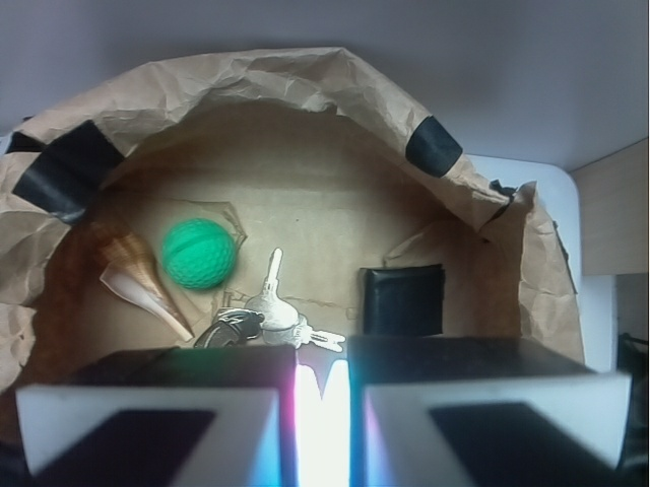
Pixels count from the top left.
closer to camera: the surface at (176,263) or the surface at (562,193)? It looks like the surface at (176,263) is nearer.
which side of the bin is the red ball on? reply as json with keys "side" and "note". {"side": "left", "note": "the ball is green, not red"}
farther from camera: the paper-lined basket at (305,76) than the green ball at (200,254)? No.
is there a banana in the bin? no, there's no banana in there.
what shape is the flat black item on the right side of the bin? roughly square
